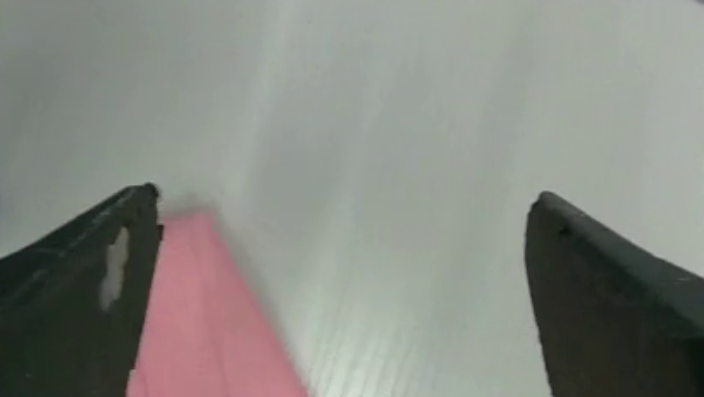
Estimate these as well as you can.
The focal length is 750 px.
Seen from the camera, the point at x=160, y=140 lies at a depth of 23.4 centimeters.
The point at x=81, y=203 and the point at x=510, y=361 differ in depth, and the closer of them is the point at x=81, y=203.
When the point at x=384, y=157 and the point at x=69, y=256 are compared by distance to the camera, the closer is the point at x=69, y=256.
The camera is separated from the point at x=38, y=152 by 22.4 centimeters.
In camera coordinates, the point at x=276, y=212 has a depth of 24.7 centimeters.
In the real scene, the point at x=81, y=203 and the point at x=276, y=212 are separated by 6.1 centimeters, point to point.
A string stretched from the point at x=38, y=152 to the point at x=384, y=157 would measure 11.2 centimeters.
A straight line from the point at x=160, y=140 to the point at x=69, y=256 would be 13.2 centimeters long.
